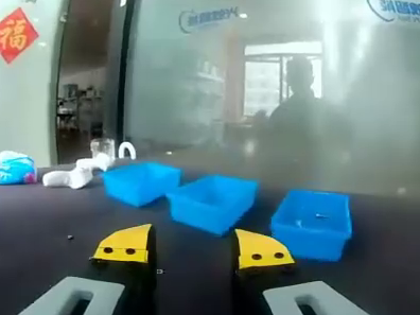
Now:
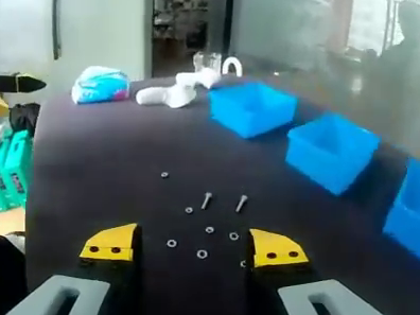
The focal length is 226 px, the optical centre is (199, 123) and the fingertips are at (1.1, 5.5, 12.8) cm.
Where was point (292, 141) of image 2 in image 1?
[173, 200]
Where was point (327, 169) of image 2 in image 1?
[210, 216]
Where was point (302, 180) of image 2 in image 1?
[189, 230]
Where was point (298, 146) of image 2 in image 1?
[180, 204]
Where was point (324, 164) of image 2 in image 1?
[206, 213]
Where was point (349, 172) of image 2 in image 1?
[232, 215]
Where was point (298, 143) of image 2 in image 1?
[180, 201]
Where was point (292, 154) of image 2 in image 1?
[175, 210]
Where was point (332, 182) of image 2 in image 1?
[216, 226]
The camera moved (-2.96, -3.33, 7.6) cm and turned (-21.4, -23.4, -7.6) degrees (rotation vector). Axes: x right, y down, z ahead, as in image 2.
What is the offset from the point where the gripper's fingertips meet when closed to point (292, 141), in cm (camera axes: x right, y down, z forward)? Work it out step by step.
Same point in image 1: (173, 200)
Lens distortion: too large to triangulate
Depth by eye ≈ 31.4 cm
Right of the camera ≈ 13.8 cm
Down from the camera ≈ 2.7 cm
Offset = (right, down, depth) - fingertips = (13.8, 2.7, 31.4) - (1.1, 5.5, 12.8) = (12.7, -2.8, 18.6) cm
Between the fingers? no
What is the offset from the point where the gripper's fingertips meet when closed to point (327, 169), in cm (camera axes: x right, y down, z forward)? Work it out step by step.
Same point in image 1: (210, 216)
Lens distortion: too large to triangulate
Depth by eye ≈ 26.8 cm
Right of the camera ≈ 17.5 cm
Down from the camera ≈ 6.2 cm
Offset = (right, down, depth) - fingertips = (17.5, 6.2, 26.8) - (1.1, 5.5, 12.8) = (16.4, 0.7, 14.0) cm
Between the fingers? no
